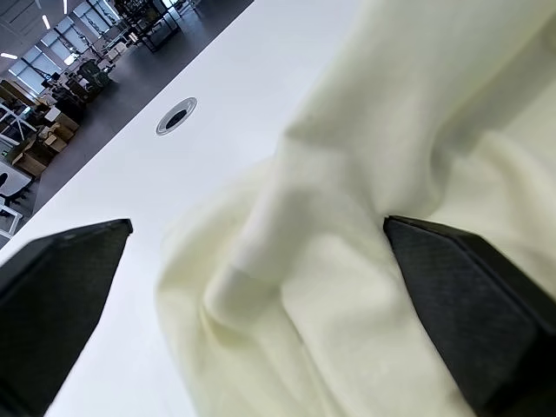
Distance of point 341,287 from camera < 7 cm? Nope
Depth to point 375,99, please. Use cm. 9.5 cm
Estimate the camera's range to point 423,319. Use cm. 7.6 cm
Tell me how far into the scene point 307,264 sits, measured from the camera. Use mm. 96 mm
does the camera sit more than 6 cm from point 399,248 Yep
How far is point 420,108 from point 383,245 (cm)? 5.2 cm
